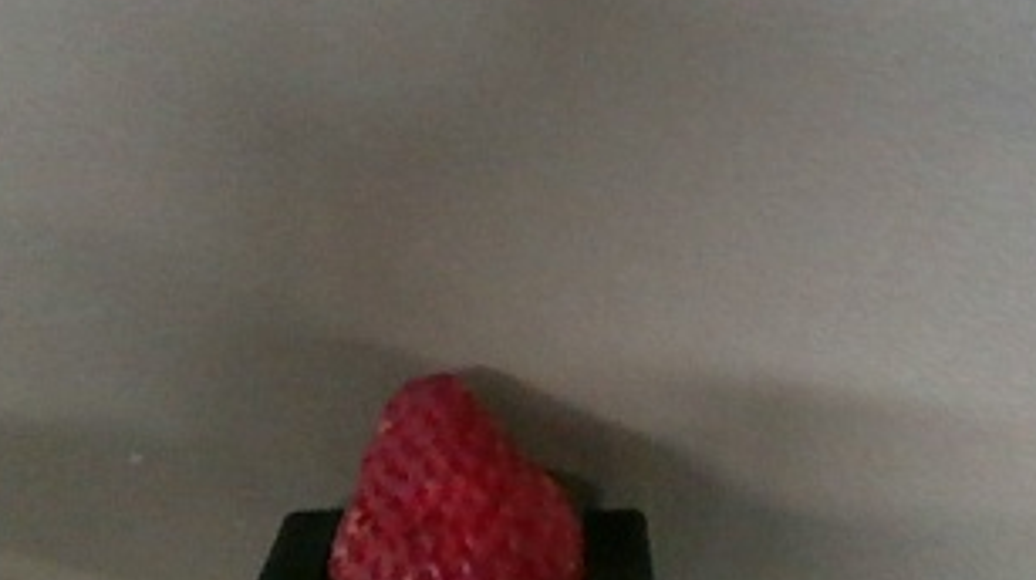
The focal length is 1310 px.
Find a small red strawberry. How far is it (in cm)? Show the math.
Location: (457, 547)
Endpoints: (335, 542), (582, 542)
Span in the image = 582 - 335 = 247 px
Actual span ≈ 2.6 cm
Distance = focal length × actual span / span in the image = 1310 × 2.6 / 247 = 13.8 cm
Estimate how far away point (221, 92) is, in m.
0.14
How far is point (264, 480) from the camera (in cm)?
15.8
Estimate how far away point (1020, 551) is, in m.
0.15
